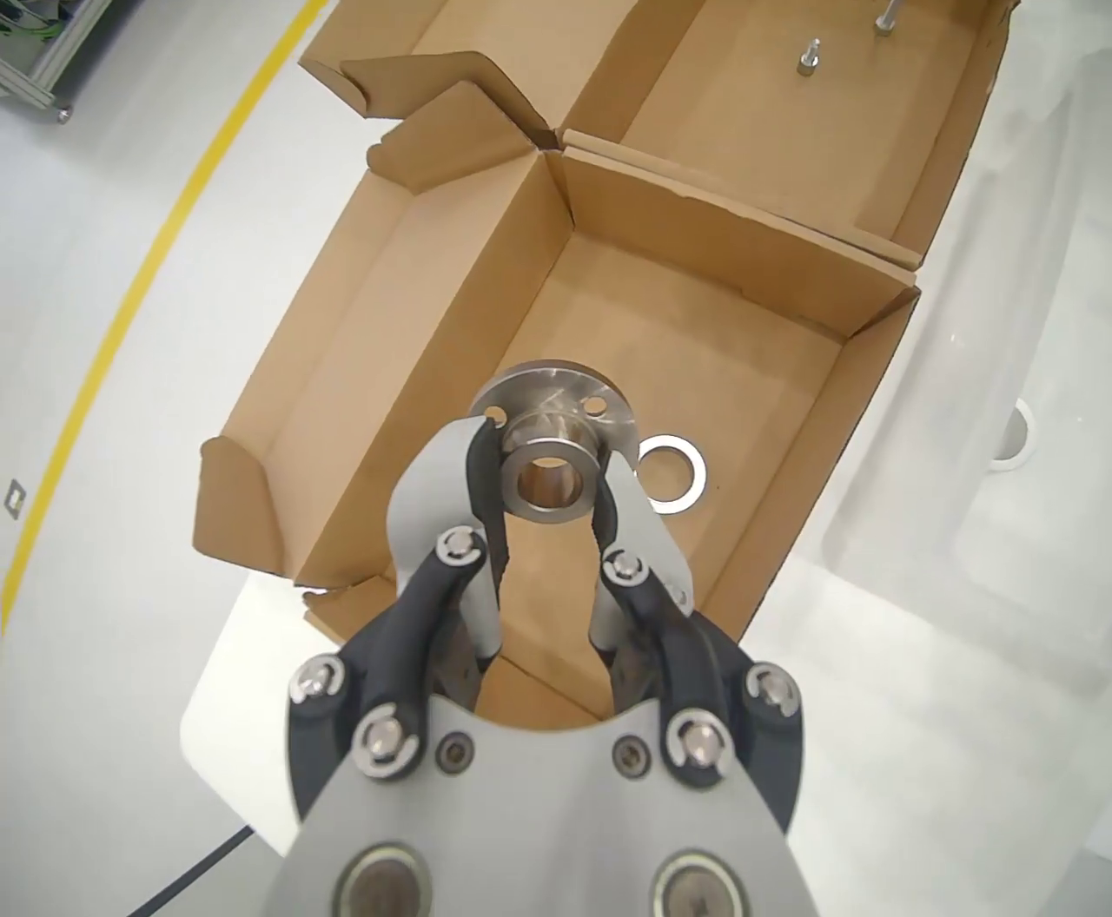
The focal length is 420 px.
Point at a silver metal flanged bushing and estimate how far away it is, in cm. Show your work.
Pixel: (558, 415)
Endpoints: (503, 457), (631, 411)
Size in the image = √((631 - 503)² + (457 - 411)²) = 136 px
Actual size ≈ 4.0 cm
Depth = focal length · actual size / size in the image = 420 · 4.0 / 136 = 12.4 cm
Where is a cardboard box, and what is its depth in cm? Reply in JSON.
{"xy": [855, 151], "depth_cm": 26.8}
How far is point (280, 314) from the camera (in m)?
1.203
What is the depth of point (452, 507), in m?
0.090
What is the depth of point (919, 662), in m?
0.235
